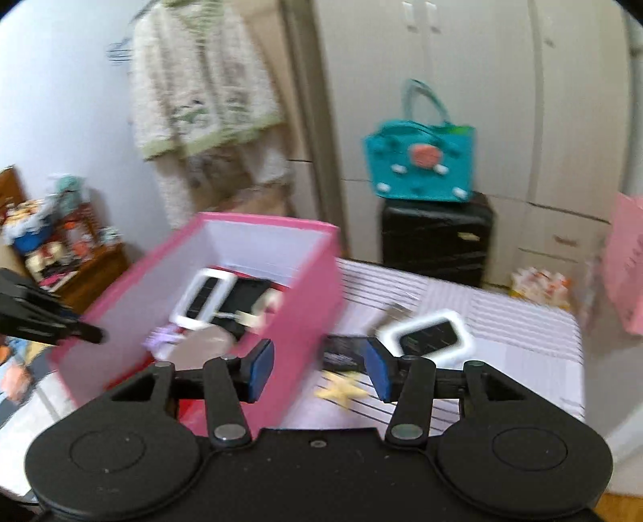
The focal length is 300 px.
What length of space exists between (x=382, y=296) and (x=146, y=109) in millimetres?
938

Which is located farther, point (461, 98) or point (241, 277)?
point (461, 98)

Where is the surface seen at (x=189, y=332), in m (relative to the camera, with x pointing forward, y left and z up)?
(0.356, 0.164, -0.068)

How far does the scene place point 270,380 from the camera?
0.795 ft

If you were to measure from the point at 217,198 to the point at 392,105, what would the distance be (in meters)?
1.098

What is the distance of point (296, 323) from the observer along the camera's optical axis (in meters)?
0.269

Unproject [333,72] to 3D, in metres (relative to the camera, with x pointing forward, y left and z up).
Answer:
(0.846, -0.055, 0.710)

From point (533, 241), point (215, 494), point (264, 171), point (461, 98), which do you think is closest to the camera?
point (215, 494)

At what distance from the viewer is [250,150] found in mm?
1210

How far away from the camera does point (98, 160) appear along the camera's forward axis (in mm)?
1105

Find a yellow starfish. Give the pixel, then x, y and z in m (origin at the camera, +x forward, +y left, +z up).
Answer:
(342, 390), at (0.281, -0.024, -0.109)

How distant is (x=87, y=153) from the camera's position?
103.8 cm

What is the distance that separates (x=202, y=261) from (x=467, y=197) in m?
0.726

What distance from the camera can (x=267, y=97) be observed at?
0.994 metres

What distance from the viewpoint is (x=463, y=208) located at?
0.791 metres

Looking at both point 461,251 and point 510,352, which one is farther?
point 461,251

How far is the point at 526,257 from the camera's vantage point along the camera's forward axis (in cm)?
92.8

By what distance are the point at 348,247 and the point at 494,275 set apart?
2.136 ft
